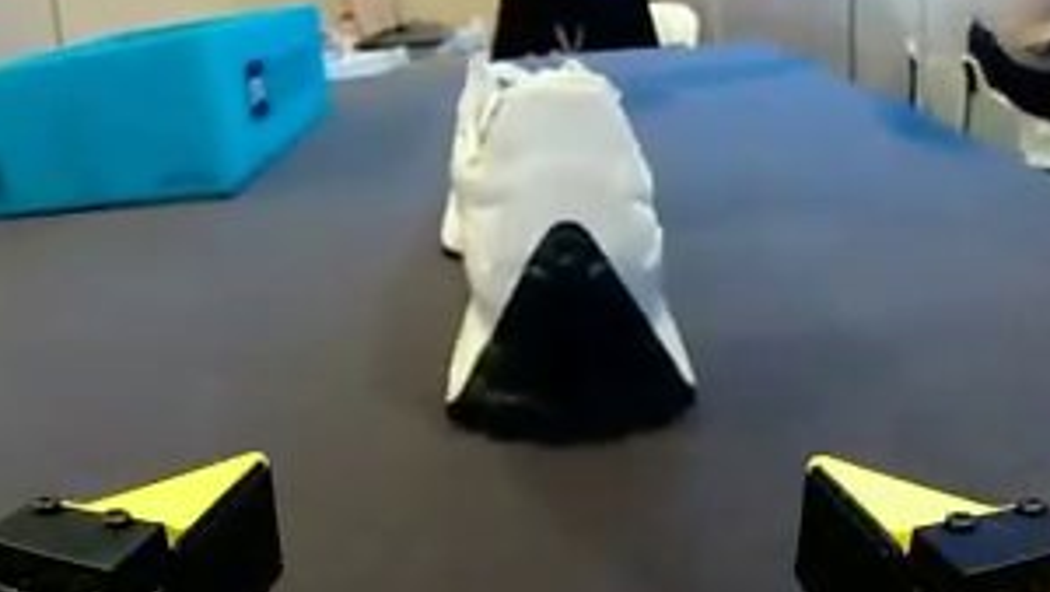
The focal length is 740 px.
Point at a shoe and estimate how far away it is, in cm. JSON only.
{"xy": [568, 355], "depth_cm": 24.1}
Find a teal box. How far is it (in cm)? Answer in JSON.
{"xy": [173, 110], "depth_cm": 55.1}
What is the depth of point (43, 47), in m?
2.087
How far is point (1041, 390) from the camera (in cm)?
23.5
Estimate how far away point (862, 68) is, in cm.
230.9
